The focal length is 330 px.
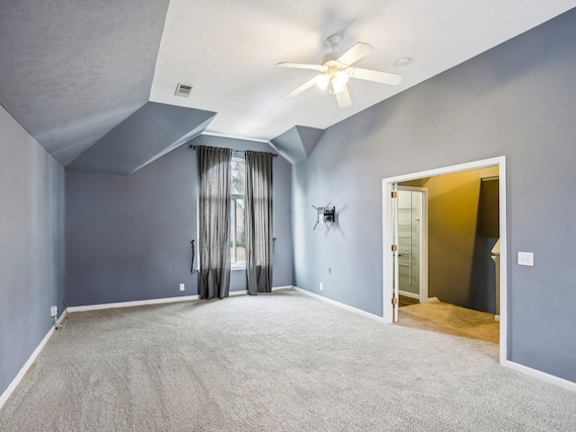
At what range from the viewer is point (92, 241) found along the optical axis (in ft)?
17.1

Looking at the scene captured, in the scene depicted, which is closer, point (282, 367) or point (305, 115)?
point (282, 367)

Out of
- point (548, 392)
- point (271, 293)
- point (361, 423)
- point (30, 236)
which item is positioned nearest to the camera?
point (361, 423)

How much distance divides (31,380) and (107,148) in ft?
10.1

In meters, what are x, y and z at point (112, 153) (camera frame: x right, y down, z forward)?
(-2.57, -0.92, 4.75)

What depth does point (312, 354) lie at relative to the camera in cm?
342

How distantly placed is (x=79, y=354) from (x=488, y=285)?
245 inches

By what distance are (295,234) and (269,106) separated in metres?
2.85

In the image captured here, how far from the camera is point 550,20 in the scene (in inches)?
112

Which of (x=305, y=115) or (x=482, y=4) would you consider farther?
(x=305, y=115)

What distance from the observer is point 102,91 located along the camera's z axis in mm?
3084

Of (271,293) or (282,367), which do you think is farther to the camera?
(271,293)

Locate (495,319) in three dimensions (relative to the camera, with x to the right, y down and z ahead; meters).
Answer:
(2.84, 1.42, 4.63)

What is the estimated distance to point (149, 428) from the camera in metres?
2.15

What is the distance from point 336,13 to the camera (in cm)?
261

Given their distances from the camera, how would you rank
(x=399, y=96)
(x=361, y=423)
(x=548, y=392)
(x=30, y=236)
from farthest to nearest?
(x=399, y=96) > (x=30, y=236) > (x=548, y=392) > (x=361, y=423)

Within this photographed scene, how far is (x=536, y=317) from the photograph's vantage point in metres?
2.95

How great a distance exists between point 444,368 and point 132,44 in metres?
3.88

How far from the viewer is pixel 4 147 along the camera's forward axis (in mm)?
2577

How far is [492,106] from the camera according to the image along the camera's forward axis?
3287 mm

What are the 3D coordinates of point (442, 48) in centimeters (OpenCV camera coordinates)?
(147, -160, 320)

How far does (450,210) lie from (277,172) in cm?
331

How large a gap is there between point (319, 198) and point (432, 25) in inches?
135
